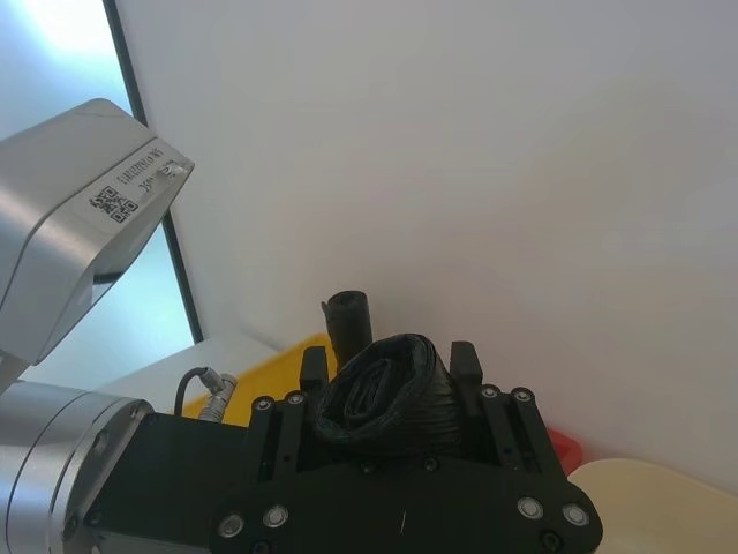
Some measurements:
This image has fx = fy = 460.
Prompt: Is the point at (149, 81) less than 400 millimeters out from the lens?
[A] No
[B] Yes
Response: A

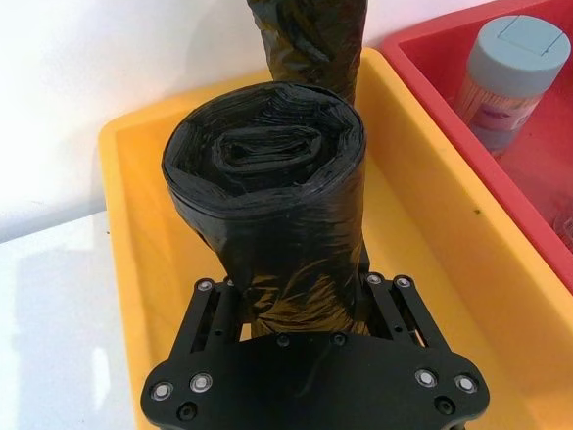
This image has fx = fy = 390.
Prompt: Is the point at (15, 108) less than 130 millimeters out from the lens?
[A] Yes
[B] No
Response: B

